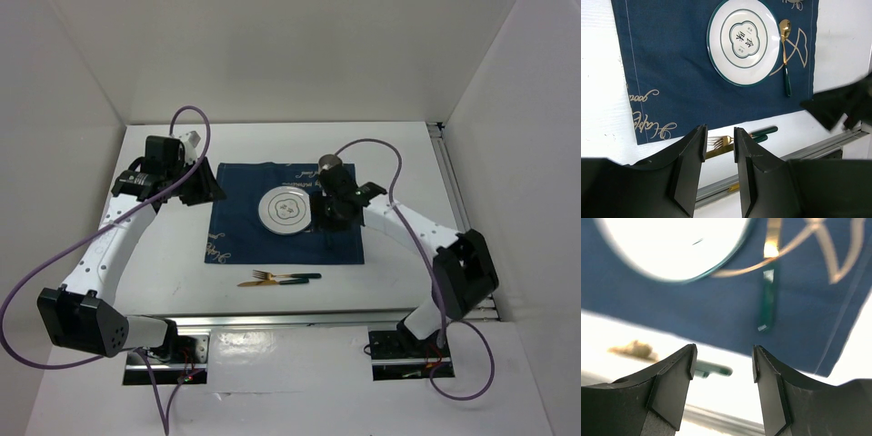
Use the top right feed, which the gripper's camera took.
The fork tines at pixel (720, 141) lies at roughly 40.6 centimetres from the camera.
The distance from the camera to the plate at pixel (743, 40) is 37.5 centimetres.
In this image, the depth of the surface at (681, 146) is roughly 9.8 centimetres.
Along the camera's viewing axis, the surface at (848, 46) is 54.9 centimetres out.
